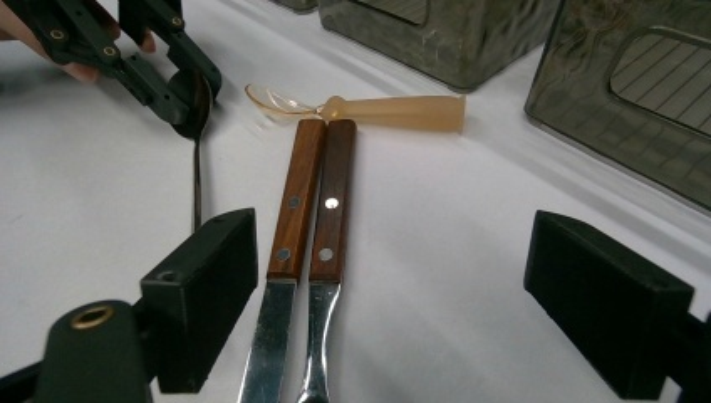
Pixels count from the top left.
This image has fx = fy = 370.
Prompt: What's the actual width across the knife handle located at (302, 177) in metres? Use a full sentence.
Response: The width across the knife handle located at (302, 177) works out to 0.014m.

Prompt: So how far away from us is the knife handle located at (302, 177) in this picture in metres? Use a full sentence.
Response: The knife handle located at (302, 177) has a depth from the camera of 0.177m.

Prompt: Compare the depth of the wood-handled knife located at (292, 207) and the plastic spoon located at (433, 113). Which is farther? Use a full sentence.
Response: Of the two, the wood-handled knife located at (292, 207) and the plastic spoon located at (433, 113), the farther is the plastic spoon.

